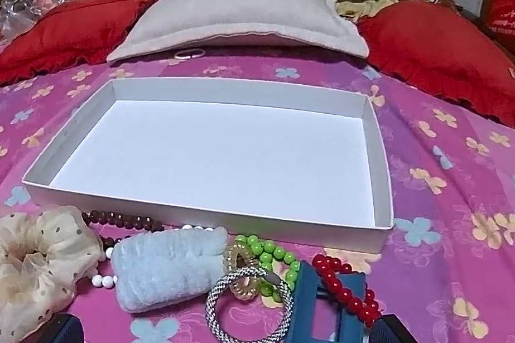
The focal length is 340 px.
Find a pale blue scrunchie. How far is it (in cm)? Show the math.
Pixel: (163, 270)
Opposite edges: (115, 277), (225, 259)
Size in the image = √((225 - 115)² + (277 - 259)²) = 111 px
Physical size ≈ 7.4 cm
Depth = focal length × physical size / size in the image = 340 × 7.4 / 111 = 22.7 cm
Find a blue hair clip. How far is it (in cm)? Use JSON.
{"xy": [324, 324], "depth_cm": 22.3}
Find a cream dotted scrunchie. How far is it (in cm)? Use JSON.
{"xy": [32, 270], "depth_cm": 23.1}
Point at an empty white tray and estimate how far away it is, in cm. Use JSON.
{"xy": [207, 209], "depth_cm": 26.0}
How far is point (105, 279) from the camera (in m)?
0.248
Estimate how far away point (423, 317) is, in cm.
21.7
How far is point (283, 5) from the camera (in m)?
0.464
